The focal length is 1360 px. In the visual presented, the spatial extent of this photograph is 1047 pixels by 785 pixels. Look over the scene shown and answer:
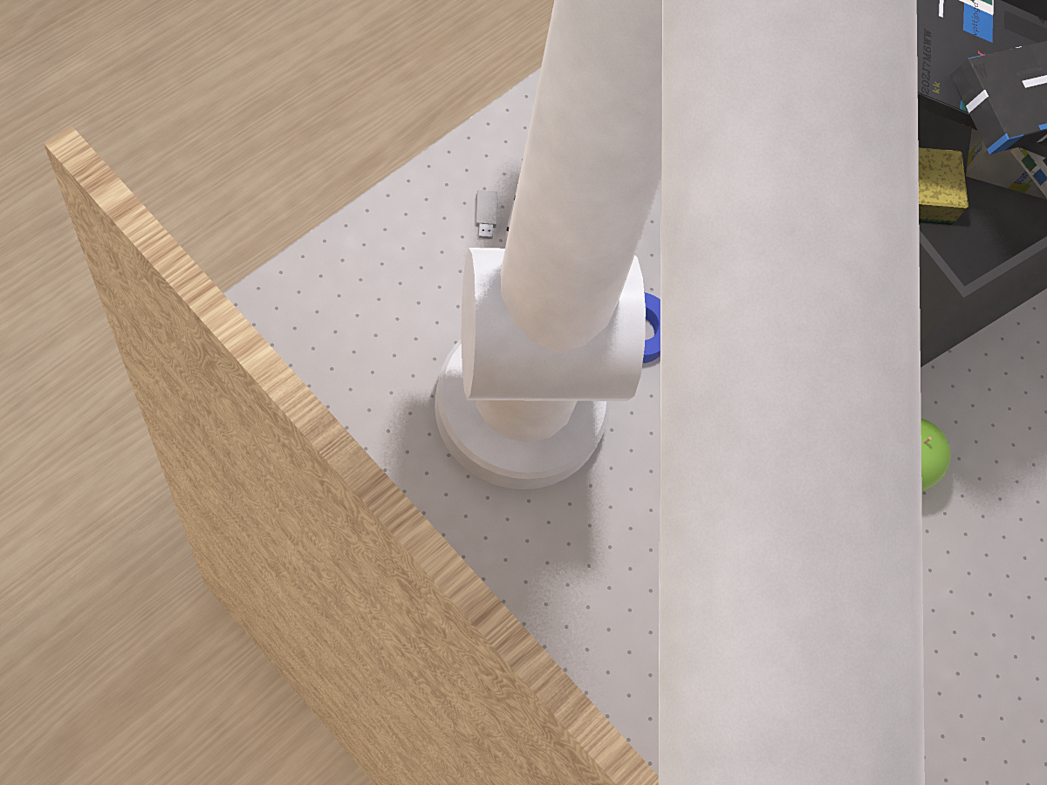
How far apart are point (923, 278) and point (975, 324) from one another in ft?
0.603

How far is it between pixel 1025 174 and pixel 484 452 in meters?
0.572

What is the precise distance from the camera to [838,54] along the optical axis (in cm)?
40.8

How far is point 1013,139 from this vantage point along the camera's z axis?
41.92 inches

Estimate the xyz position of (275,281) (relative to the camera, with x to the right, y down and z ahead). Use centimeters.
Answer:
(-20.8, -9.3, 114.0)

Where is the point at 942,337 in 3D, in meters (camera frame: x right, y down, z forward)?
(0.337, -0.044, 1.096)

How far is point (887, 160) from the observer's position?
413 millimetres

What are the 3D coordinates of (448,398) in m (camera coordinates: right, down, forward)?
(-0.060, 0.005, 1.084)

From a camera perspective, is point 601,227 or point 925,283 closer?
point 601,227

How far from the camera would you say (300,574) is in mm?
1104

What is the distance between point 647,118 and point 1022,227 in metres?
0.671

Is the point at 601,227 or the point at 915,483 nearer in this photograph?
the point at 915,483

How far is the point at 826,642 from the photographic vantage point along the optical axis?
0.393 m

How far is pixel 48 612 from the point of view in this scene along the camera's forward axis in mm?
1774

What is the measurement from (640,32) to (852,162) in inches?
10.64

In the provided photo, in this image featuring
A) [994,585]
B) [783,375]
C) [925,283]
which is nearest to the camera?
[783,375]

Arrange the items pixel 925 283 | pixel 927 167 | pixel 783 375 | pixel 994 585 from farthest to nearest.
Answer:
pixel 927 167, pixel 994 585, pixel 925 283, pixel 783 375

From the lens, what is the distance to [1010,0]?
1.326 m

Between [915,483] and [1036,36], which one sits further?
[1036,36]

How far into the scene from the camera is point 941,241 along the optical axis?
4.057 feet

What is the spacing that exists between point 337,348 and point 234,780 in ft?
2.717

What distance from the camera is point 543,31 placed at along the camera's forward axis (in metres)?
2.215

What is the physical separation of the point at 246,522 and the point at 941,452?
22.75 inches
